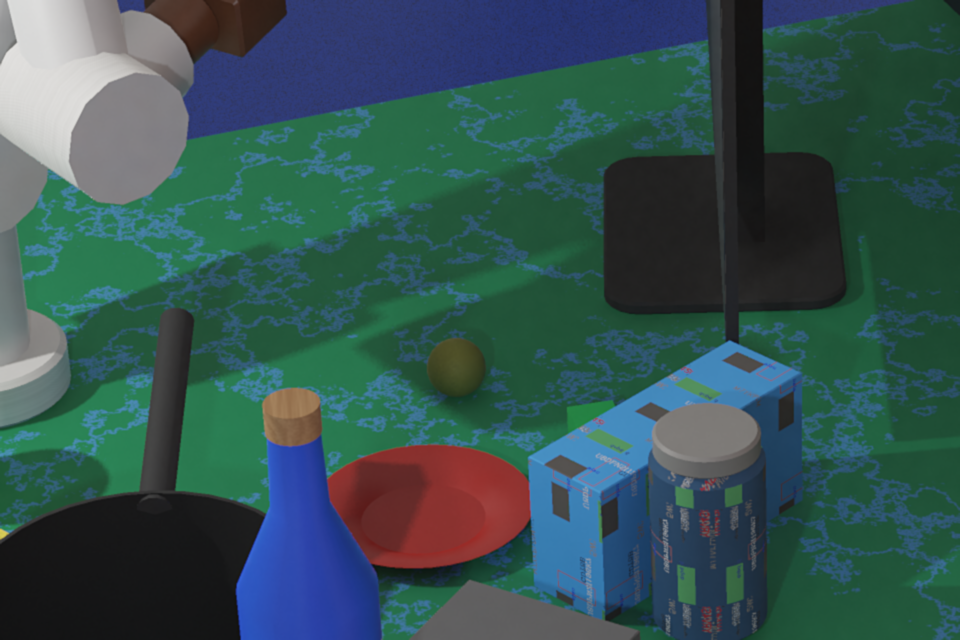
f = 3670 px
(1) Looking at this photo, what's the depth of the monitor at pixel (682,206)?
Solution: approximately 8.8ft
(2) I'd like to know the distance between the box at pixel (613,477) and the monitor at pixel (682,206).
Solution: approximately 1.7ft
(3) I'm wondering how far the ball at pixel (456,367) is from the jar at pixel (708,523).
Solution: approximately 1.1ft
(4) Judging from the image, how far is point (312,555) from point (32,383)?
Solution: approximately 1.9ft
